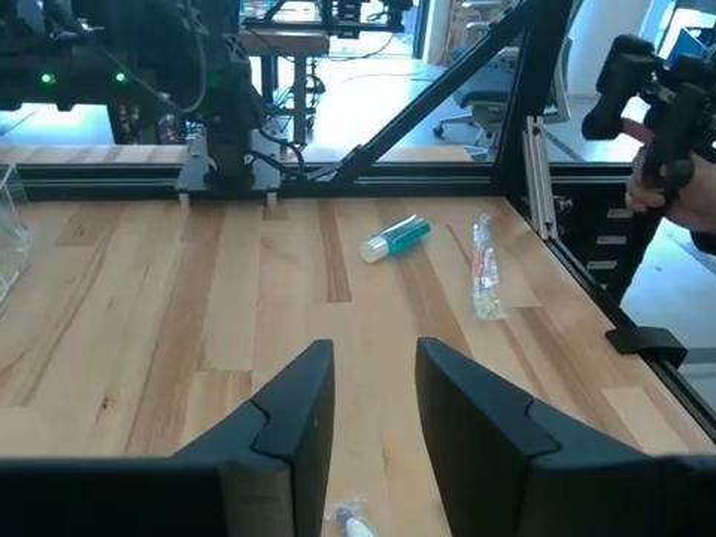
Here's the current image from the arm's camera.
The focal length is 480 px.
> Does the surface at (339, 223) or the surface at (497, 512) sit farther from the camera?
The surface at (339, 223).
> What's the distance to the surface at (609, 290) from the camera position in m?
0.744 meters.
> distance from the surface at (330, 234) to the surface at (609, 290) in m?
0.463 meters.
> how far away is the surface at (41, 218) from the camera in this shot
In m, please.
0.536 meters.
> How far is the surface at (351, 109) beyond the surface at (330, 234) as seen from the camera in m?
2.732 meters.
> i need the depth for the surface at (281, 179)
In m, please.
0.603 meters.
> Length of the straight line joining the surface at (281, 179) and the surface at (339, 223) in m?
0.101 meters.
